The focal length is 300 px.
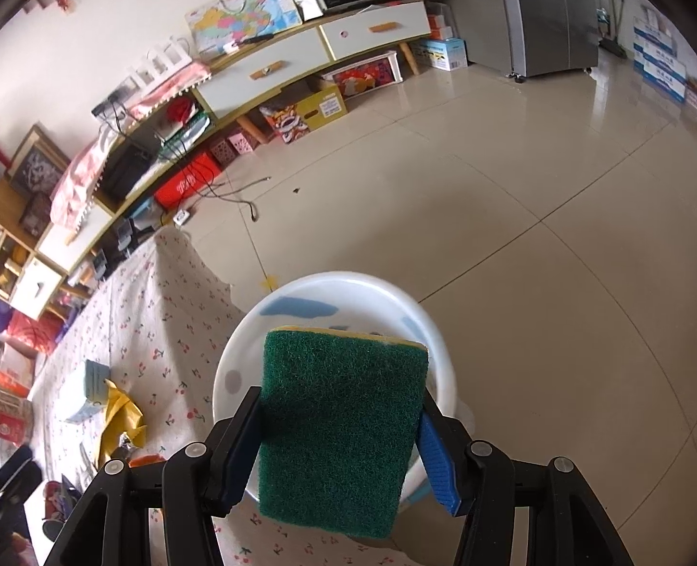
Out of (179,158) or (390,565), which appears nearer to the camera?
(390,565)

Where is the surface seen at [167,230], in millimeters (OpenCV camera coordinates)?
(-283, -90, 400)

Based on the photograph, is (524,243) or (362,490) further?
(524,243)

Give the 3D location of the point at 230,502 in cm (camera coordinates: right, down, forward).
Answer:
(-3.0, 5.4, 5.5)

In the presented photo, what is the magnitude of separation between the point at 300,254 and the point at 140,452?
1.796 feet

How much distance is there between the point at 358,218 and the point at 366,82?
0.780m

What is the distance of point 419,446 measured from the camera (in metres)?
0.091

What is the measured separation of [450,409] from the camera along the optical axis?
6.19 inches

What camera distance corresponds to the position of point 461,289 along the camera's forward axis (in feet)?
1.719

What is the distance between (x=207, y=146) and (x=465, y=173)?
3.086ft

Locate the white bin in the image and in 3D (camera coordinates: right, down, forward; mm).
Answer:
(385,291), at (26, 6, 209)

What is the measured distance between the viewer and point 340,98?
3.113 ft

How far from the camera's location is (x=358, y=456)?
0.093 metres

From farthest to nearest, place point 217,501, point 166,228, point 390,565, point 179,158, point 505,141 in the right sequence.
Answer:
point 179,158
point 505,141
point 166,228
point 390,565
point 217,501

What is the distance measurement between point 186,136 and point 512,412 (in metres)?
1.173

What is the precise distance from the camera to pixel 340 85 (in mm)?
1011

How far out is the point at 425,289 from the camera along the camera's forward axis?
1.786 ft

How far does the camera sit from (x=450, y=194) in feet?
2.137

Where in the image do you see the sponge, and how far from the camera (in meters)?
[344,426], 0.095 meters
